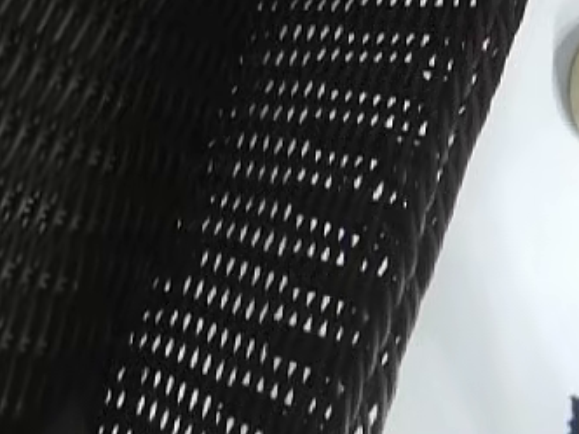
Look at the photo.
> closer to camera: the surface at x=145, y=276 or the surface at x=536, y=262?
The surface at x=145, y=276
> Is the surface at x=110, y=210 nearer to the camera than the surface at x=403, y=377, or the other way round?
The surface at x=110, y=210
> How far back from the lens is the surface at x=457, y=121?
Around 0.278 metres
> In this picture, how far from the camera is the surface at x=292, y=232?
Around 0.295 metres
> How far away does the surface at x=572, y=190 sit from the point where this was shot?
Around 0.473 metres
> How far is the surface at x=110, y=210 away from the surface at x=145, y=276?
Around 0.027 metres
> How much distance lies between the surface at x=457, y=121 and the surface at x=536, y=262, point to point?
Around 0.207 metres
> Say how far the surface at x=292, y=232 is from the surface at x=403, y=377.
Around 0.149 metres
